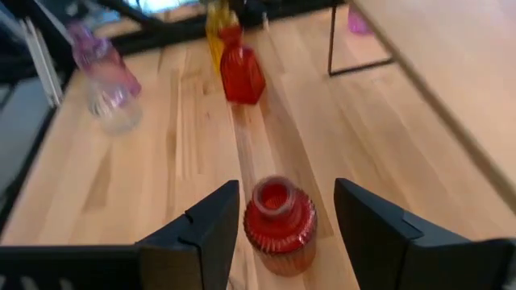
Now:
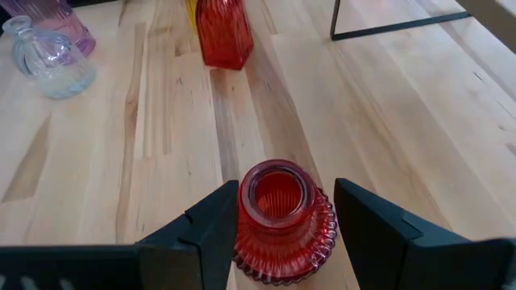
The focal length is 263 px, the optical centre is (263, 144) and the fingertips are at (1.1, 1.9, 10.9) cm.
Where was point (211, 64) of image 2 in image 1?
[232, 101]
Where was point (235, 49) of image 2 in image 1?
[250, 90]
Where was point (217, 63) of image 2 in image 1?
[237, 100]
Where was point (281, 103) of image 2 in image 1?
[288, 130]
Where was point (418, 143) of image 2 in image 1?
[398, 161]
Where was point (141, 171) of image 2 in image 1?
[181, 187]
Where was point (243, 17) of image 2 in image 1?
[256, 64]
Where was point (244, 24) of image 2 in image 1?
[257, 69]
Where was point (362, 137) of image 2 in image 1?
[353, 157]
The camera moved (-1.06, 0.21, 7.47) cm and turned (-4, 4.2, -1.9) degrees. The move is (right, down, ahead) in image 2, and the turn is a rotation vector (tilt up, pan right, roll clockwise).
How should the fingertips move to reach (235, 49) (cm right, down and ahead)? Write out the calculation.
Match in image 1: (250, 90)
Lens distortion: small
Corrected for the turn = (250, 90) rotated by (4, -4.2, 1.9) degrees = (232, 69)
Disparity in y = 69 − 49 = 20 px
Pixels from centre = 69 − 144 = -75 px
Depth = (focal length × move down − pixels from centre × move ahead) / disparity = (263 × 0.21 − (-75) × 7.47) / 20 = (55.23 − (-560.25)) / 20 = 615.48 / 20 = 30.8 cm
Right of the camera ≈ -3.3 cm
Down from the camera ≈ -11.3 cm
From the fingertips = (right, down, depth) − fingertips = (-3.3, -11.3, 30.8) − (1.1, 1.9, 10.9) = (-4.4, -13.2, 19.9) cm
Would closing now pinch that exact spot? no
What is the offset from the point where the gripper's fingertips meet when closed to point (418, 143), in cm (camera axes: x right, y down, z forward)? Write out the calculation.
Match in image 1: (398, 161)
Lens distortion: small
Corrected for the turn = (398, 161) rotated by (4, -4.2, 1.9) degrees = (374, 146)
Disparity in x = 374 − 418 = -44 px
Pixels from centre = 374 − 263 = 111 px
Depth = (focal length × move right − pixels from centre × move ahead) / disparity = (263 × (-1.06) − 111 × 7.47) / (-44) = (-278.78 − 829.17) / (-44) = -1107.95 / (-44) = 25.2 cm
Right of the camera ≈ 15.1 cm
Down from the camera ≈ -0.1 cm
From the fingertips = (right, down, depth) − fingertips = (15.1, -0.1, 25.2) − (1.1, 1.9, 10.9) = (14.0, -2.0, 14.3) cm
Would closing now pinch that exact spot? no
